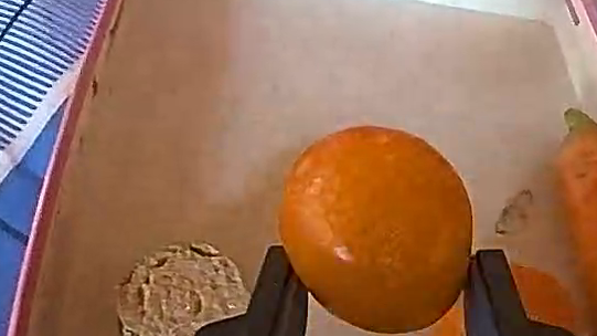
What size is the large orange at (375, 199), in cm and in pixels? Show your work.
Physical size ≈ 3.3 cm
Opposite edges: (375, 127), (375, 331)
Size in pixels = 331 − 127 = 204 px
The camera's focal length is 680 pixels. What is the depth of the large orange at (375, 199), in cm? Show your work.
Depth = focal length × physical size / size in pixels = 680 × 3.3 / 204 = 11.0 cm
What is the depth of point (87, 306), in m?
0.17
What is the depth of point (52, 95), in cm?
21.7
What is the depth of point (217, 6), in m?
0.26
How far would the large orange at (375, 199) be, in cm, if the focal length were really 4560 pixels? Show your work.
Depth = focal length × physical size / size in pixels = 4560 × 3.3 / 204 = 73.8 cm
